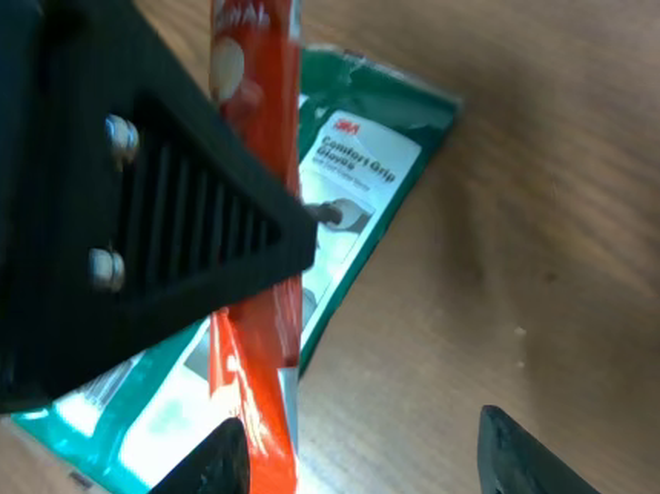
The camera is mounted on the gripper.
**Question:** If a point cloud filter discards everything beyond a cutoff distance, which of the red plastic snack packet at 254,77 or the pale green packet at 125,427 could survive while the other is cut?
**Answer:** the red plastic snack packet

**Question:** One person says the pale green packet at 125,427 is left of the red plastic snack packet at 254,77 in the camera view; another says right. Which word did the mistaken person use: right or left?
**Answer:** right

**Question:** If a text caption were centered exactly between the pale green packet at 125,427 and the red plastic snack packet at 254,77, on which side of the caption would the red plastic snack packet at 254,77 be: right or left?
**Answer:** right

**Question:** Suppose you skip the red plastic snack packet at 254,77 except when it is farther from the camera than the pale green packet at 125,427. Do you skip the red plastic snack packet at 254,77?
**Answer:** yes

